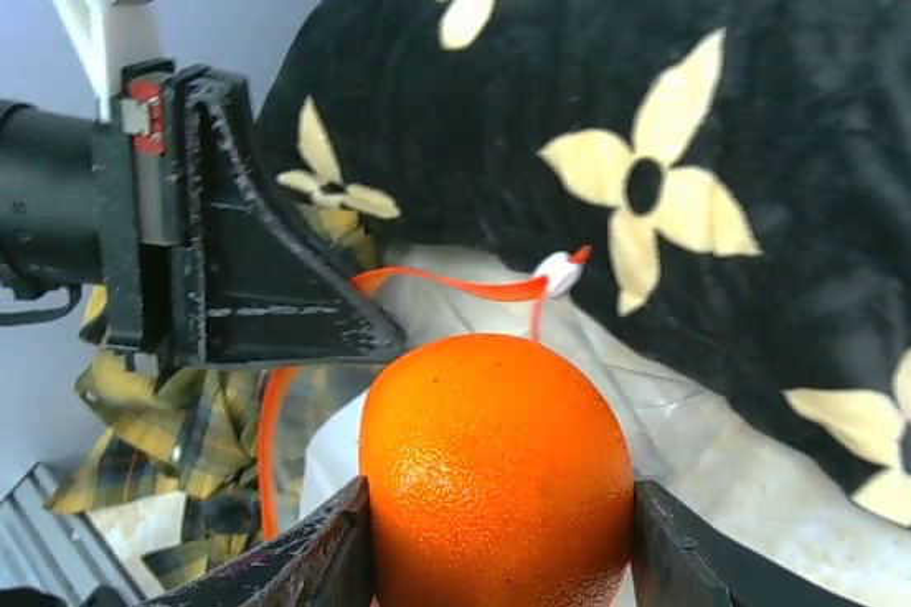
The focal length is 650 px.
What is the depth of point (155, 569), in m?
0.52
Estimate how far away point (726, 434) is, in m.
0.46
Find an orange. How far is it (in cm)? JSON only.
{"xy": [497, 469], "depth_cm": 12.1}
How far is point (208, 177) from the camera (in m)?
0.22
